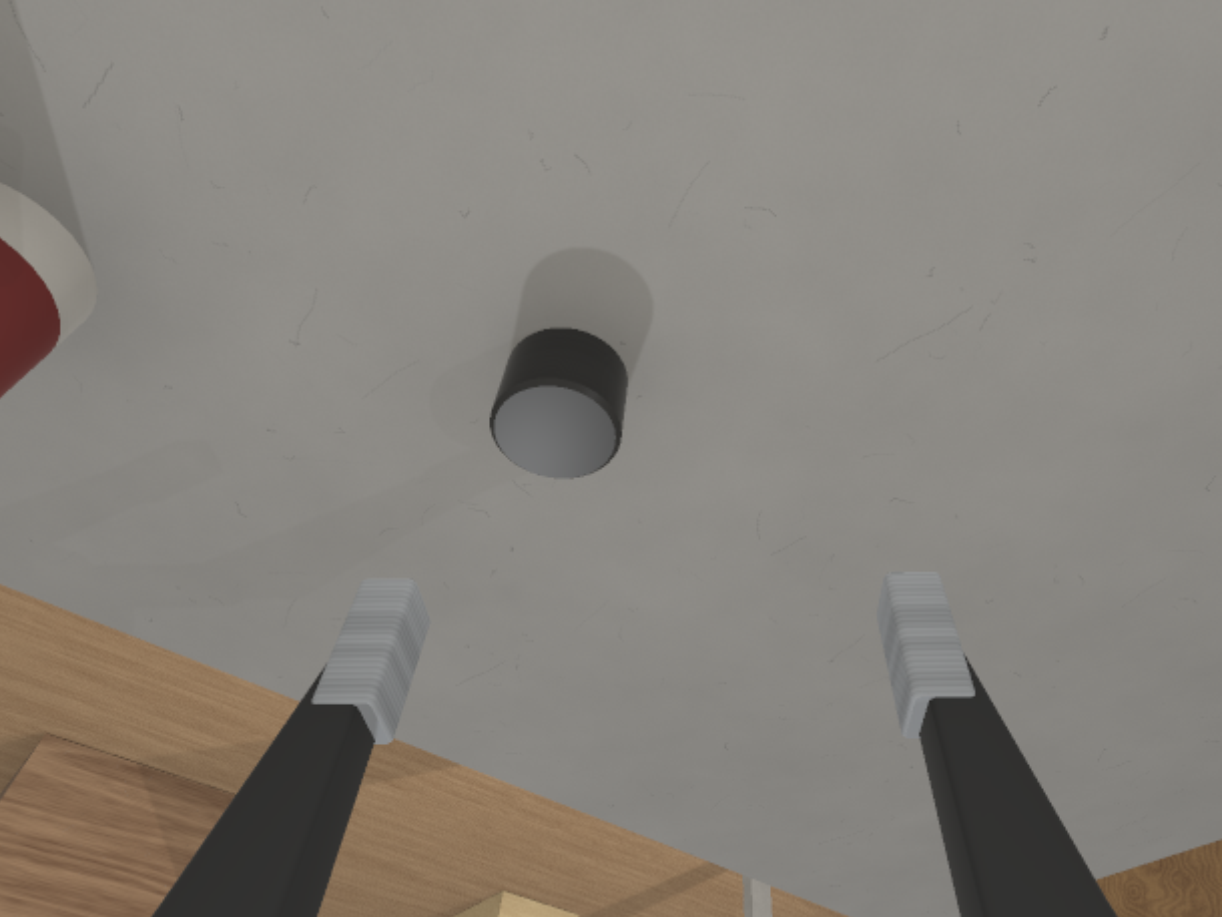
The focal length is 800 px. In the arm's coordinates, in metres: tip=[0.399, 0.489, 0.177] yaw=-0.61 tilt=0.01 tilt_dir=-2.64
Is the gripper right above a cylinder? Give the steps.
Cylinder: pixel (560, 404)
Going straight down, the gripper lands at: (668, 320)
Offset right in the image ≈ -0.025 m
Offset up in the image ≈ -0.008 m
Image right, in the arm's axes = (cos(yaw), sin(yaw)) = (cos(-0.61), sin(-0.61)) = (0.820, -0.573)
Image up, in the arm's axes = (-sin(yaw), cos(yaw)) = (0.573, 0.820)
Move = offset right * image right + offset up * image up = -0.025 * (0.820, -0.573) + (-0.008) * (0.573, 0.820) = (-0.025, 0.008) m
Goal = tip + move = (0.399, 0.489) + (-0.025, 0.008) = (0.374, 0.497) m
Length of the move = sqrt((-0.025)^2 + 0.008^2) = 0.026 m
Lined up (within 0.02 m)? 0.026 >= 0.02, so no
